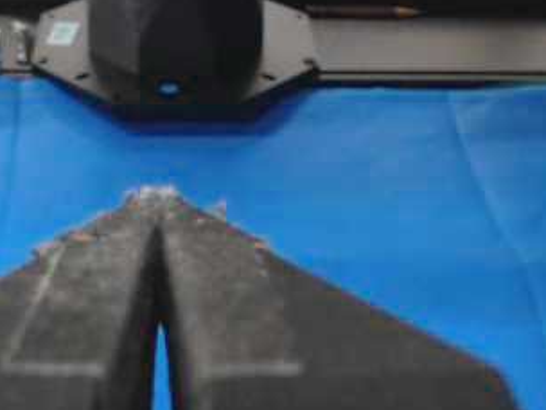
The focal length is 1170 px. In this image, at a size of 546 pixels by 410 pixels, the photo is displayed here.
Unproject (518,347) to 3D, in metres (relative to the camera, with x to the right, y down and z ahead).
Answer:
(0.124, 0.073, 0.612)

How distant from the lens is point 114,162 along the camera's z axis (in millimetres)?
734

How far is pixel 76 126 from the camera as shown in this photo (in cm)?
76.9

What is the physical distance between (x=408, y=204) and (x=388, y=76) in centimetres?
18.1

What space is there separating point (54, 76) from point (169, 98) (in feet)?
0.286

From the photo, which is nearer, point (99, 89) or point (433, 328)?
point (433, 328)

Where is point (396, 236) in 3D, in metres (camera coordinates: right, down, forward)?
(0.071, 0.018, 0.689)

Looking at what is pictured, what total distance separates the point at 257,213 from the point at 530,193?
0.175m

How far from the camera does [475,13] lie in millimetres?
1002

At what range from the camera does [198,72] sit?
0.797 m

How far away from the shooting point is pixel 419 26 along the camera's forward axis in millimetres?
972

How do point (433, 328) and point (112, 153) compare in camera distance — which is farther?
point (112, 153)

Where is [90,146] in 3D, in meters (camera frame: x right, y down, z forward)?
(-0.118, -0.038, 0.750)

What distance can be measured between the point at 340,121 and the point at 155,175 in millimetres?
149

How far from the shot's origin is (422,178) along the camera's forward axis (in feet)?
2.455

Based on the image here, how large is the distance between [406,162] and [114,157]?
0.189 metres

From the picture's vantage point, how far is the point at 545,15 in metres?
1.010

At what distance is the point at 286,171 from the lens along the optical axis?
741mm

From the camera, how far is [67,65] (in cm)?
80.6

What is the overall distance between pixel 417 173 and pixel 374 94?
0.110 meters
